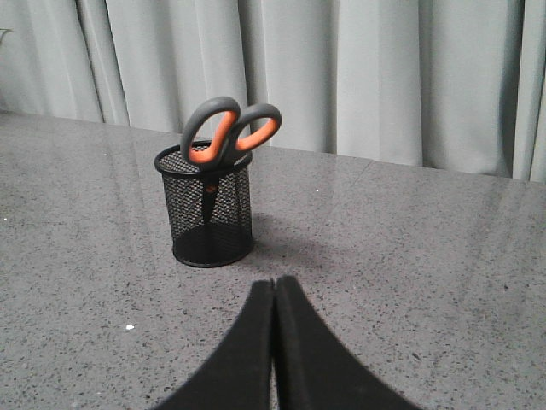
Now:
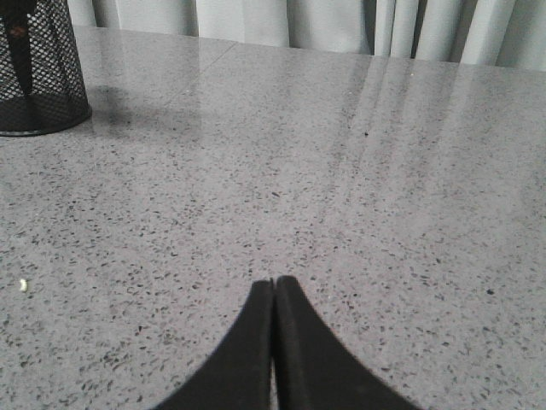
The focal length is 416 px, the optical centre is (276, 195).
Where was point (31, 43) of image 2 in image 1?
[218, 196]
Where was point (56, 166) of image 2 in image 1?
[231, 302]
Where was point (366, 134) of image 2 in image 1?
[506, 287]
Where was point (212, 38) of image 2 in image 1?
[349, 156]
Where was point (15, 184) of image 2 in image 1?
[203, 318]
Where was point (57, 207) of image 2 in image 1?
hidden
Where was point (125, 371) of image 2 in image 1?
out of view
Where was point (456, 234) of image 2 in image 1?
out of view
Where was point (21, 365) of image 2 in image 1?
out of view
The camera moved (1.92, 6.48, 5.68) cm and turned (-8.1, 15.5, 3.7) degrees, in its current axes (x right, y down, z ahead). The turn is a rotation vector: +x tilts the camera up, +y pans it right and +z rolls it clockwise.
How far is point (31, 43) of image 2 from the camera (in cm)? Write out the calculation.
Match in image 1: (218, 196)
Lens distortion: small
Corrected for the turn = (218, 196) rotated by (8.1, -15.5, -3.7) degrees = (93, 142)
Shift in y = 142 - 43 = 99 px
Pixels from centre = 142 - 195 = -53 px
Depth = (focal length * move down - pixels from centre * move ahead) / shift = (416 * 6.48 - (-53) * 5.68) / 99 = (2695.68 - (-301.04)) / 99 = 2996.72 / 99 = 30.3 cm
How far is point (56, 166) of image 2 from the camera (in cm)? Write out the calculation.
Match in image 1: (231, 302)
Lens distortion: small
Corrected for the turn = (231, 302) rotated by (8.1, -15.5, -3.7) degrees = (119, 252)
Shift in y = 252 - 166 = 86 px
Pixels from centre = 252 - 195 = 57 px
Depth = (focal length * move down - pixels from centre * move ahead) / shift = (416 * 6.48 - 57 * 5.68) / 86 = (2695.68 - 323.76) / 86 = 2371.92 / 86 = 27.6 cm
